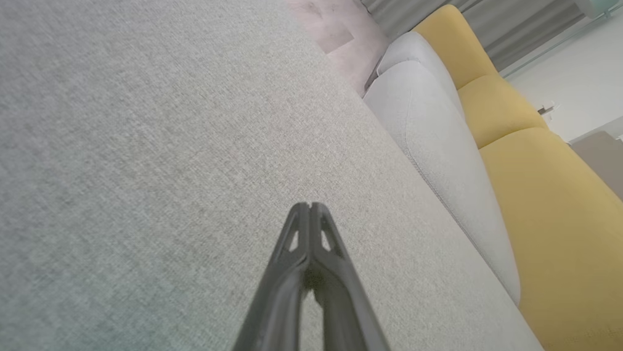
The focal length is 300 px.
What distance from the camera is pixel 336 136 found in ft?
0.888

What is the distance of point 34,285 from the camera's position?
92mm

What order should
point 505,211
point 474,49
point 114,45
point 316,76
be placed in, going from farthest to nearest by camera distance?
point 474,49
point 505,211
point 316,76
point 114,45

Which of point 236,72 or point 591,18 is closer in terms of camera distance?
point 236,72

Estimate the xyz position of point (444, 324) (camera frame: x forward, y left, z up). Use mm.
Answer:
(245, -111, -124)

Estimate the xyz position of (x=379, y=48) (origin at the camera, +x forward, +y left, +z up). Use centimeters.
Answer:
(274.0, -60.5, 113.5)

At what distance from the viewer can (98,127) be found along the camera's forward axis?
12.7 centimetres

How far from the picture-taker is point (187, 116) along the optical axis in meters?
0.162

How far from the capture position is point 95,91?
133mm

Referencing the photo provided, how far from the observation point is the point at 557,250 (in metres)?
0.833

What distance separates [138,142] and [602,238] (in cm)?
108.9

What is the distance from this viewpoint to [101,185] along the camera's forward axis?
118 mm

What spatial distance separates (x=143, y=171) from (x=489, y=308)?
38.2cm

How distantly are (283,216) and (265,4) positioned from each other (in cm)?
25.7

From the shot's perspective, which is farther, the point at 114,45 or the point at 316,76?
the point at 316,76

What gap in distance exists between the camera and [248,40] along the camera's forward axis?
0.808 ft

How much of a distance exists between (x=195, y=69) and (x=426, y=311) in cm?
24.1

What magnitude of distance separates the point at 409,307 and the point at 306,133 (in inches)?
5.99

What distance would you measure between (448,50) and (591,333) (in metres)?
2.346

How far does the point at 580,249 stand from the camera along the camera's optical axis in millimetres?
793

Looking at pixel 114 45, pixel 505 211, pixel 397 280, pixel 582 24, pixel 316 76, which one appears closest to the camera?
pixel 114 45

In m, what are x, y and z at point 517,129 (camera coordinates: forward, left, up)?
(1.545, -1.057, 0.234)

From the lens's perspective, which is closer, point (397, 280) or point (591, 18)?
point (397, 280)
